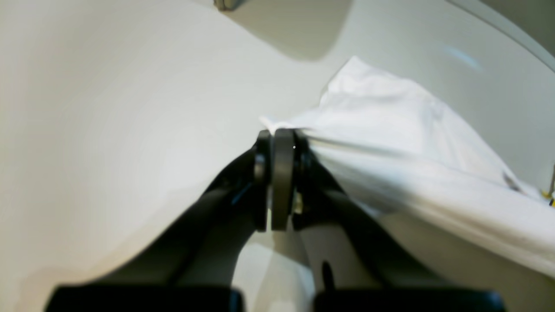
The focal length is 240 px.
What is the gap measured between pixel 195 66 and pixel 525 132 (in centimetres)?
49.8

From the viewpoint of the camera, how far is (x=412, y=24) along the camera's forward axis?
395 millimetres

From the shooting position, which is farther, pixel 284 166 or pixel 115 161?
pixel 115 161

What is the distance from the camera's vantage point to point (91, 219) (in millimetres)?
202

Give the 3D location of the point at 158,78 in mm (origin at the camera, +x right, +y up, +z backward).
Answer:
(-139, 91, -264)

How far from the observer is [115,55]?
0.26 meters

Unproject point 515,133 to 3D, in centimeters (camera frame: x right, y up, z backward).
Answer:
(35.9, 3.9, -35.7)

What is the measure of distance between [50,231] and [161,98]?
15.4cm

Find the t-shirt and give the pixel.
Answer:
(390, 126)

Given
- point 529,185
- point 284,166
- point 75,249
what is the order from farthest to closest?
point 529,185
point 75,249
point 284,166

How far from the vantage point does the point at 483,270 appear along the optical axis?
244 mm

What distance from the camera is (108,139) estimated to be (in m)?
0.23

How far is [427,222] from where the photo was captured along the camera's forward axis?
0.25 meters

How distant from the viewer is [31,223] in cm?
19.1

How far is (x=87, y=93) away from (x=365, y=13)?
40.3cm

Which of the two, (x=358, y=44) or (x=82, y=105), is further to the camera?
(x=358, y=44)

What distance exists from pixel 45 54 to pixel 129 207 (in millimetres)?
199

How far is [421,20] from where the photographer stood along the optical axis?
1.326 feet
